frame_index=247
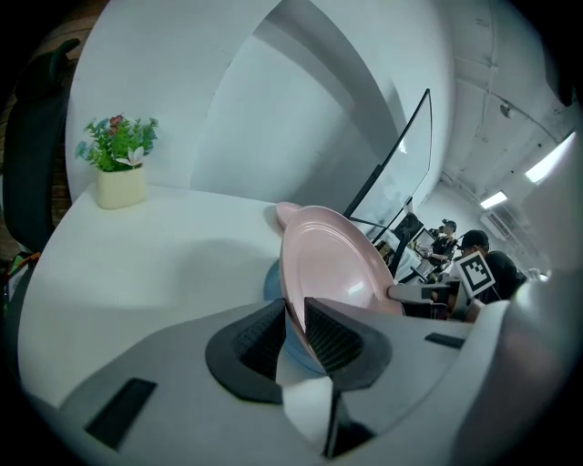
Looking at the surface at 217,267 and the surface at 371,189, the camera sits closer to the surface at 217,267.
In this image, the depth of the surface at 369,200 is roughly 0.755 m.
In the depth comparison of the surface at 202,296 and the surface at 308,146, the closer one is the surface at 202,296.
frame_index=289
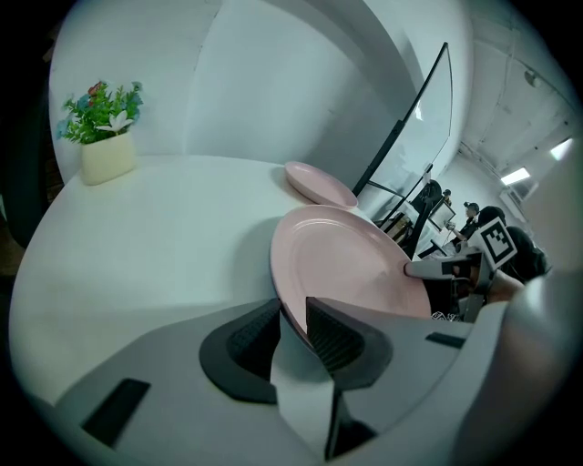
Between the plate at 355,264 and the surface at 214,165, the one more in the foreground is the plate at 355,264.
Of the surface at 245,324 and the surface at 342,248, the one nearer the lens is the surface at 245,324.
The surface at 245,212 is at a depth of 0.226 m.
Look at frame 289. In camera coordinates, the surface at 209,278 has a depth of 0.131 m.
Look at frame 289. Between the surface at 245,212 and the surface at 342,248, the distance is 0.171 m.
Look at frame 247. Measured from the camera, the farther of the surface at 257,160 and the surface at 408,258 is the surface at 408,258.
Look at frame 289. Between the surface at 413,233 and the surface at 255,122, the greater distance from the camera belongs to the surface at 413,233.
